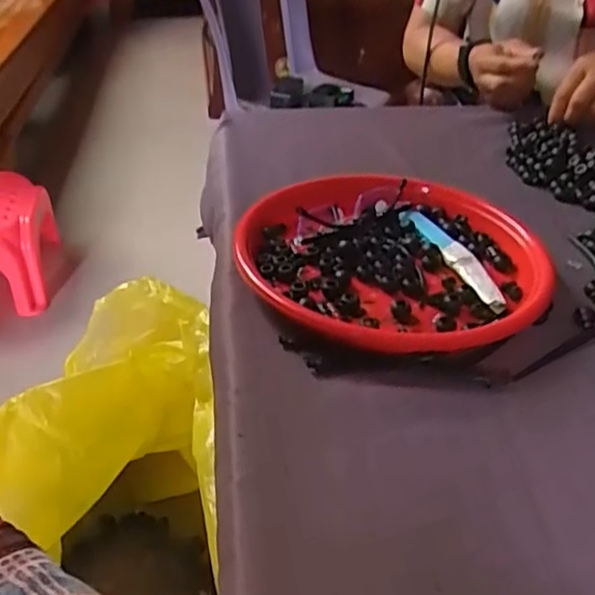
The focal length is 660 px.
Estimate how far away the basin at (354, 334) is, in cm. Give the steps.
Edges: (232, 258), (551, 260)
True span ≈ 27.2 cm
Span in pixels = √((551 − 232)² + (260 − 258)²) = 319 px
Distance from the camera = focal length × true span / span in pixels = 660 × 27.2 / 319 = 56.3 cm
